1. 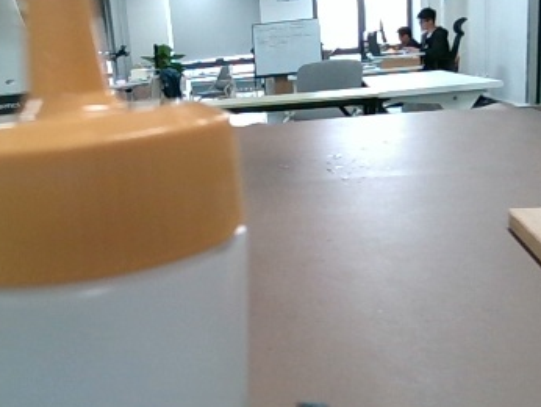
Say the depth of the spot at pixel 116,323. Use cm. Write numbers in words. Eight centimetres
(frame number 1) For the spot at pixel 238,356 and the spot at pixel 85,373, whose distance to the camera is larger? The spot at pixel 238,356
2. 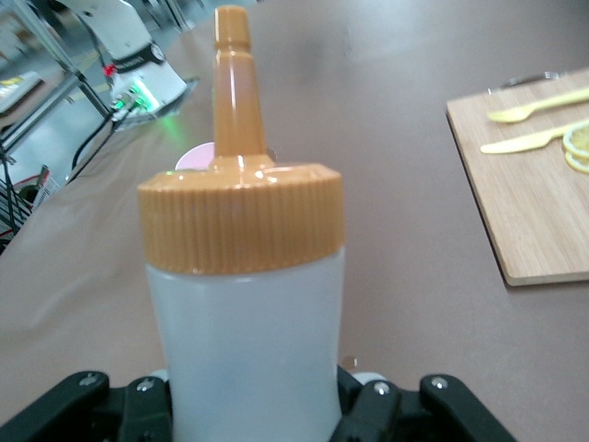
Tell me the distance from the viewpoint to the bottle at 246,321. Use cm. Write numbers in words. Nine centimetres
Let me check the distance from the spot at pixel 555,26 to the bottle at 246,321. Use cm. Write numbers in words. Eighty-two centimetres
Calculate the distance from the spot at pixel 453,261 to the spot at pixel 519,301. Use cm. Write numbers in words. Seven centimetres
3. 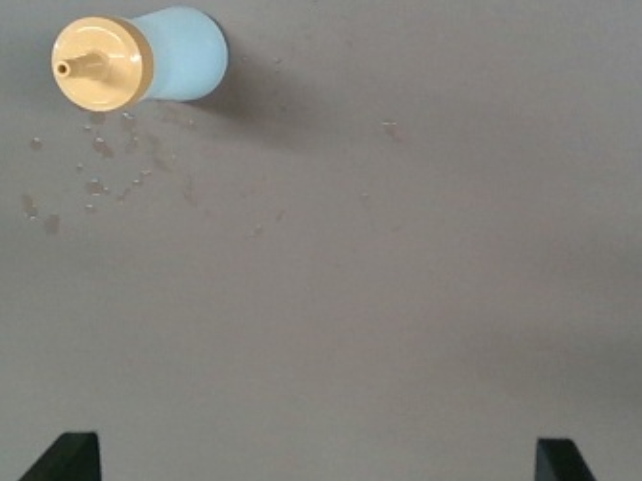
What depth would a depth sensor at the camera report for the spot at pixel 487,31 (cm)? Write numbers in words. Fifty-four centimetres
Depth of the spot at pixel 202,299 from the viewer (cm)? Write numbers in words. Sixty-three centimetres
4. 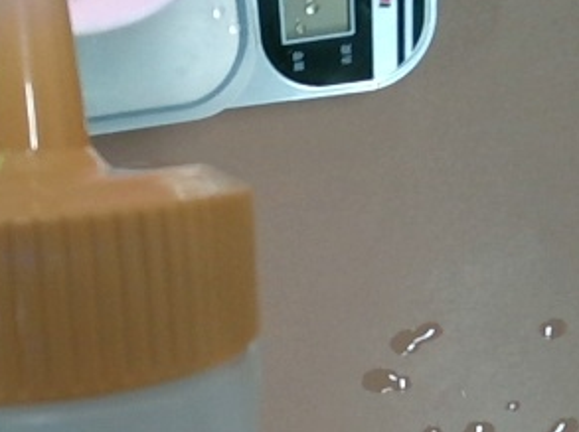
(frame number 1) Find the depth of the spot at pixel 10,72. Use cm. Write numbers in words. Ninety-four centimetres
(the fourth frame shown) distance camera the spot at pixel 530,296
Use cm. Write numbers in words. Thirty-one centimetres
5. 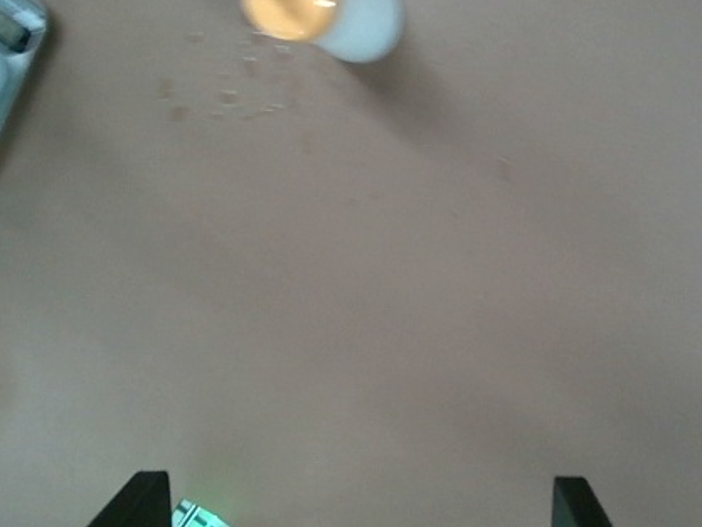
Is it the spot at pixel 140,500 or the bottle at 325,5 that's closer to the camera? The spot at pixel 140,500
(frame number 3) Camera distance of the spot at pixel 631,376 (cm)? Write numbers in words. Fifty-nine centimetres
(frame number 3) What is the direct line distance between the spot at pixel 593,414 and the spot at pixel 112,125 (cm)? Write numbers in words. Forty-five centimetres
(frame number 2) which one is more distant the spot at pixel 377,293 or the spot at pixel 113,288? The spot at pixel 113,288
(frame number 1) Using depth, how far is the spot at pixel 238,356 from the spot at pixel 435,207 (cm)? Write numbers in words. Fifty-eight centimetres
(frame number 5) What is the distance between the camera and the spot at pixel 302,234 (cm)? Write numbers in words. Fifty-eight centimetres
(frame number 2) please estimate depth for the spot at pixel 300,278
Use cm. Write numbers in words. Nine centimetres
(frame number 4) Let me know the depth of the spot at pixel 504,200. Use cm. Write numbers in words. Twenty-nine centimetres
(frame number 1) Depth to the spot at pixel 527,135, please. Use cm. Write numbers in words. One hundred eleven centimetres
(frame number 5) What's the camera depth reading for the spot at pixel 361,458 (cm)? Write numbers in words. Sixty-three centimetres
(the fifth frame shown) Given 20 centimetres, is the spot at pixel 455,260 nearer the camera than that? No
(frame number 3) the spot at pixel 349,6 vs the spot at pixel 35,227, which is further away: The spot at pixel 35,227
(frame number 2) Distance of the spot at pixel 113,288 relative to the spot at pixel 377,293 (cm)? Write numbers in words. Forty centimetres
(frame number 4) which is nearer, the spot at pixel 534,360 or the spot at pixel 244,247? The spot at pixel 244,247
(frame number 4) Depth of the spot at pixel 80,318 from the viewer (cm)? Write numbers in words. Eight centimetres
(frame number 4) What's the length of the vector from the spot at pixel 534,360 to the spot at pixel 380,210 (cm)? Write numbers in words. Nine centimetres
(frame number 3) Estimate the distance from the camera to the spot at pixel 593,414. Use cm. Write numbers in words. Sixty-one centimetres
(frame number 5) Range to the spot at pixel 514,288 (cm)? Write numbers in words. Fifty-five centimetres
